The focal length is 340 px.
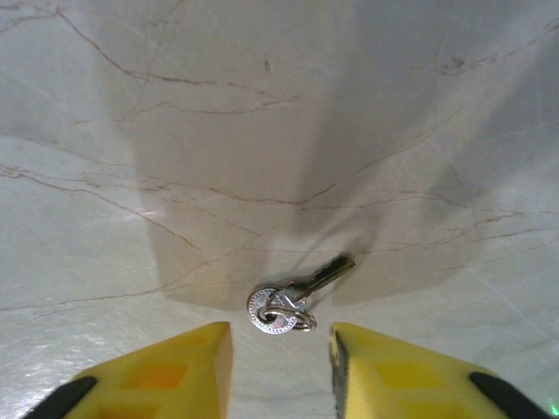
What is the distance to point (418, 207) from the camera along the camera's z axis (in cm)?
8.5

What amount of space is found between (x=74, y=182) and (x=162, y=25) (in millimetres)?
41

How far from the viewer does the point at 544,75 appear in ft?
0.23

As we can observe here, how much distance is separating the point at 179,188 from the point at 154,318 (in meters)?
0.04

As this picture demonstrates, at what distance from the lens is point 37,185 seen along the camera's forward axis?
0.261 feet

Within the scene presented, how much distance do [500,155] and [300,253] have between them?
5.3 cm

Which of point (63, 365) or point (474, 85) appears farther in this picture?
point (63, 365)

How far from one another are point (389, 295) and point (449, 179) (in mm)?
37

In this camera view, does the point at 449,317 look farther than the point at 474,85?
Yes

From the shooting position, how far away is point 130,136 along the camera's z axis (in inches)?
2.94

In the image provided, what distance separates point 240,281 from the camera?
0.10 m

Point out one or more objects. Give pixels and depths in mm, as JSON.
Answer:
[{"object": "sharply focused key", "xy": [319, 278], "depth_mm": 94}, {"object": "marble tabletop", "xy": [217, 131], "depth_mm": 75}]

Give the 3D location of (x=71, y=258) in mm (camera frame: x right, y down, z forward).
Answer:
(-54, 13, 90)

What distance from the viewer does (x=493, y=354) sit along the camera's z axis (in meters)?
0.11

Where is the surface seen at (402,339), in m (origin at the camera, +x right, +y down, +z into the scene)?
(0.040, 0.041, 0.108)

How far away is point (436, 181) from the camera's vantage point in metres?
0.08

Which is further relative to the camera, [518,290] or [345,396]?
[518,290]

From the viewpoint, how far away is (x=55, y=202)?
8.2 centimetres
